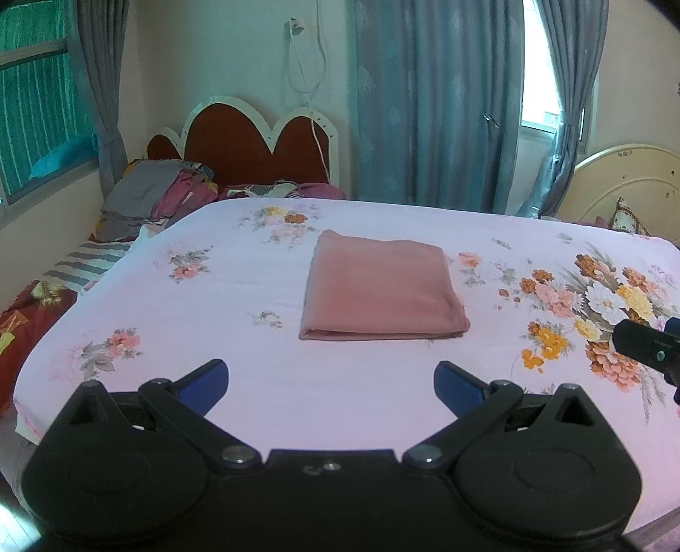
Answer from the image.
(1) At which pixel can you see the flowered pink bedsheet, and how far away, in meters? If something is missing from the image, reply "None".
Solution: x=238, y=297, 0.523 m
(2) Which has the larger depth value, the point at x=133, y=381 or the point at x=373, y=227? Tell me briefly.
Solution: The point at x=373, y=227 is more distant.
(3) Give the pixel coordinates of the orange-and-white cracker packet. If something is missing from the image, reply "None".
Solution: None
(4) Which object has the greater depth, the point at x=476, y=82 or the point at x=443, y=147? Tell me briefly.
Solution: That's the point at x=443, y=147.
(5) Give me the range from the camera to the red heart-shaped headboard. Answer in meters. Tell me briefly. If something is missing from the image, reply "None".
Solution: 1.688 m, roughly.
